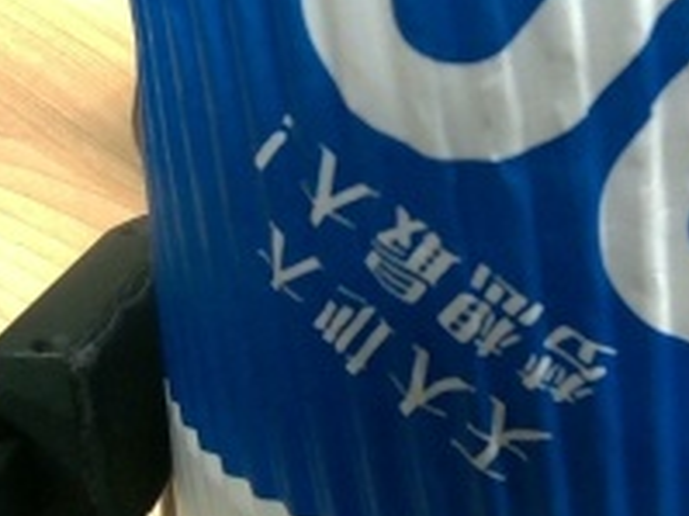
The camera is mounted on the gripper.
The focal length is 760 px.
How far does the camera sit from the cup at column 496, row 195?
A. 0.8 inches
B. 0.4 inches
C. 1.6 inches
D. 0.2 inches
C. 1.6 inches

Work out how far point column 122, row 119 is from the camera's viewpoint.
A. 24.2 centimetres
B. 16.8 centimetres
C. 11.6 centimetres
A. 24.2 centimetres

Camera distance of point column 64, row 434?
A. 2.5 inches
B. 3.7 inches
A. 2.5 inches

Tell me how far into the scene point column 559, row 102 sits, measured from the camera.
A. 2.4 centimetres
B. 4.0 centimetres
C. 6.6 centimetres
B. 4.0 centimetres

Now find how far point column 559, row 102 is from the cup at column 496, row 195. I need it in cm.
0.6 centimetres

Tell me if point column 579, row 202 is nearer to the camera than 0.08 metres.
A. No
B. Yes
B. Yes

